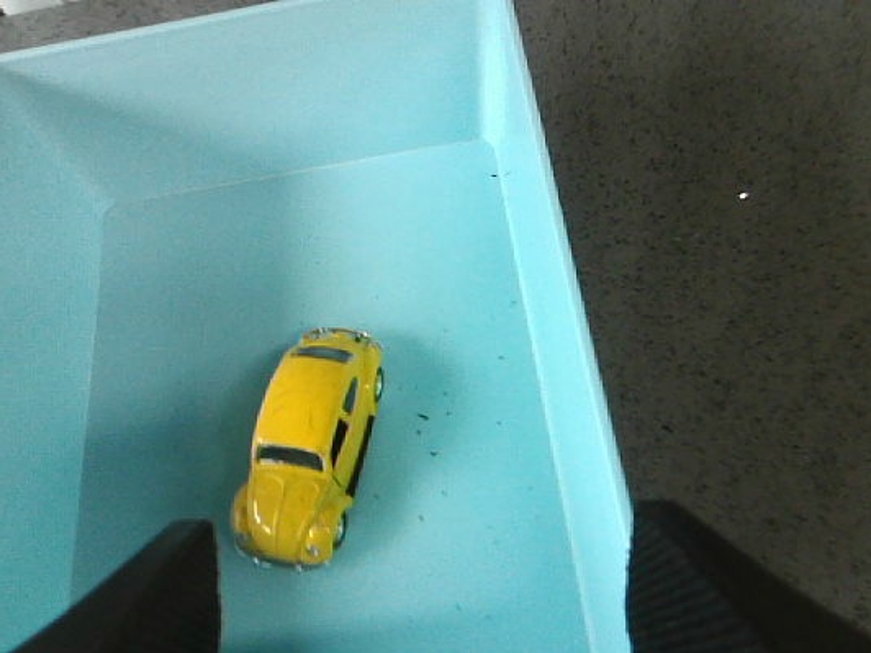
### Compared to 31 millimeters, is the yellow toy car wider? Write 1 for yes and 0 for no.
1

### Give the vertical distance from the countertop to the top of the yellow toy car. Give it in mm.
around 47 millimeters

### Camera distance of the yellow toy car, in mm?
around 330 millimeters

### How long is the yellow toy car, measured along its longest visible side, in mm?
around 108 millimeters

